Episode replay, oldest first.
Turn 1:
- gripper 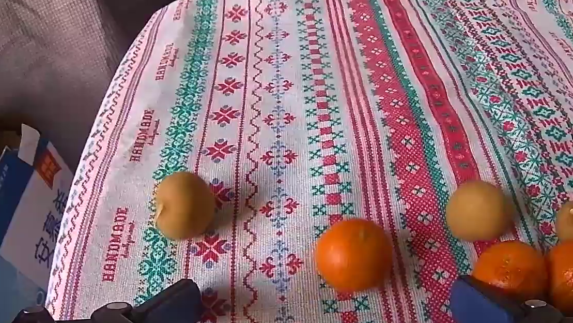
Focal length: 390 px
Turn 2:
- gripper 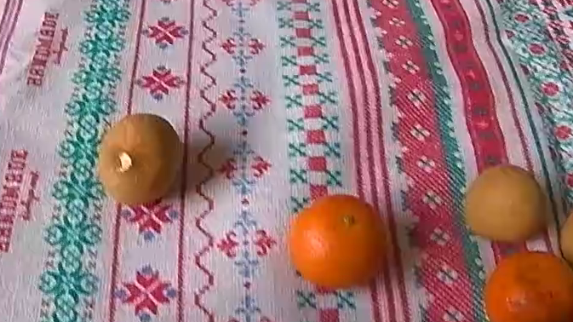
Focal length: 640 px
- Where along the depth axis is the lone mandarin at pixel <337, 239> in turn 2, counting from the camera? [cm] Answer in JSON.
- {"result_cm": 18.8}
